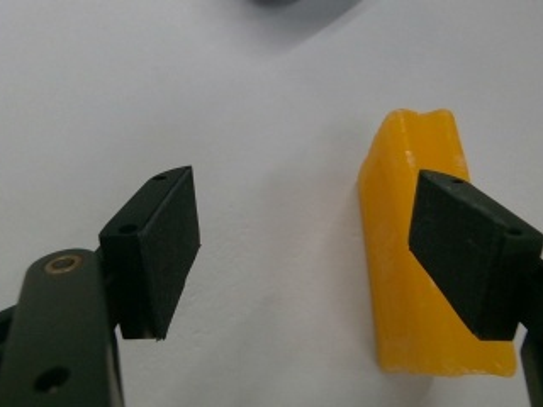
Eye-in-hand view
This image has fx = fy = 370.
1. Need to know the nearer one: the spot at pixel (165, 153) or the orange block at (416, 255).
The orange block at (416, 255)
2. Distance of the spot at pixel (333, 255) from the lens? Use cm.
20.1 cm
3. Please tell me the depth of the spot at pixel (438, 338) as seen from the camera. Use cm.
12.6 cm
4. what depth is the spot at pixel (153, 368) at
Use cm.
17.4 cm
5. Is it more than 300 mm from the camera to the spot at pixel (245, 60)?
No
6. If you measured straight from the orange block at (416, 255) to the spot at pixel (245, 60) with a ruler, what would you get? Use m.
0.196 m
